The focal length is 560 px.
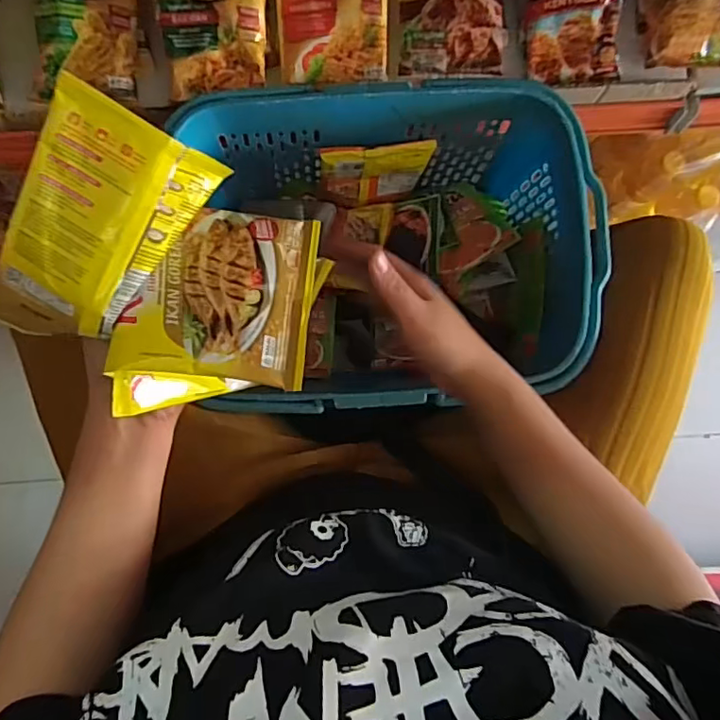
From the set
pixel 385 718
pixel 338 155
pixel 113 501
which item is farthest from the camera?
pixel 338 155

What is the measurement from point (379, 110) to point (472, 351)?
0.871 ft

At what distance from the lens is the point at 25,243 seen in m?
0.269

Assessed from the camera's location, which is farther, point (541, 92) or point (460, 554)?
point (541, 92)

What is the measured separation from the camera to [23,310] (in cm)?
29.1

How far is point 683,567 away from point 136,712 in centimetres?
33.0

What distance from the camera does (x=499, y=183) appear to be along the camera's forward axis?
647 millimetres

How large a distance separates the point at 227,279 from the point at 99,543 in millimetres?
183

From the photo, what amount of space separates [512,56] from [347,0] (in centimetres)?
17.2

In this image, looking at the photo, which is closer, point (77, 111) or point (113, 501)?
point (77, 111)

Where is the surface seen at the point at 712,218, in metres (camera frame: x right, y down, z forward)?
(0.472, -0.190, 0.770)

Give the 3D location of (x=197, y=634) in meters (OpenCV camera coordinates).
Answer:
(-0.078, 0.131, 0.264)

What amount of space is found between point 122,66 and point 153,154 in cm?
32.4

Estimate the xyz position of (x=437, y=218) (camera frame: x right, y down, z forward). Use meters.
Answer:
(0.085, -0.158, 0.626)

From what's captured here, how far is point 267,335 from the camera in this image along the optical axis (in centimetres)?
30.0

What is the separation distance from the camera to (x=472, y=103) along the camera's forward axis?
516mm

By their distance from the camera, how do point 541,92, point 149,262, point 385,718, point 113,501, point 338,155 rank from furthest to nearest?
point 338,155 → point 541,92 → point 113,501 → point 149,262 → point 385,718

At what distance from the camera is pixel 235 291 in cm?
30.0

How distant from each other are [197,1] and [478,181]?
1.170 feet

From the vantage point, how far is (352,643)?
255 millimetres

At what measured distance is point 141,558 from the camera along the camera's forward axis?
355 millimetres

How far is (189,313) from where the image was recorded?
0.960 feet

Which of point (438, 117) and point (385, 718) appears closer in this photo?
point (385, 718)
